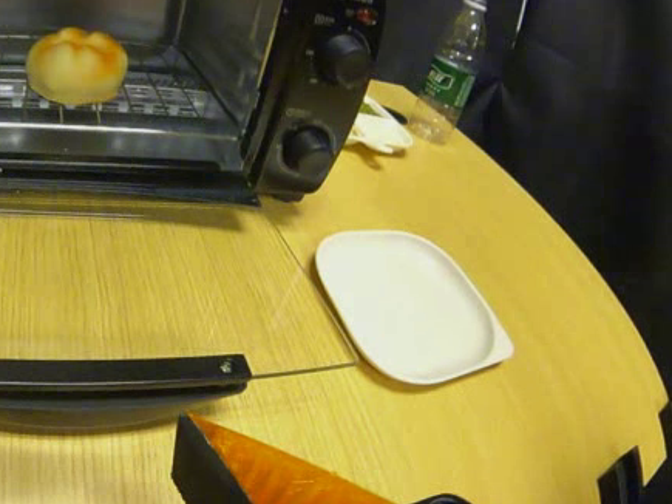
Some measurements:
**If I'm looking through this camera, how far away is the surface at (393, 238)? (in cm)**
That's 36.3 centimeters.

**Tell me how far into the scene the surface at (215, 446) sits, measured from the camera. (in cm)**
Its depth is about 13.2 centimeters.

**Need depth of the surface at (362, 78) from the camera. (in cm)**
I'd estimate 27.5 centimeters.

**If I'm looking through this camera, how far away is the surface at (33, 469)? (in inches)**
I'd estimate 5.8 inches.

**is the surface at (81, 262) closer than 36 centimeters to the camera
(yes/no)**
yes

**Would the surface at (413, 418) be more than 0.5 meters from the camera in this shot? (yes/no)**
no

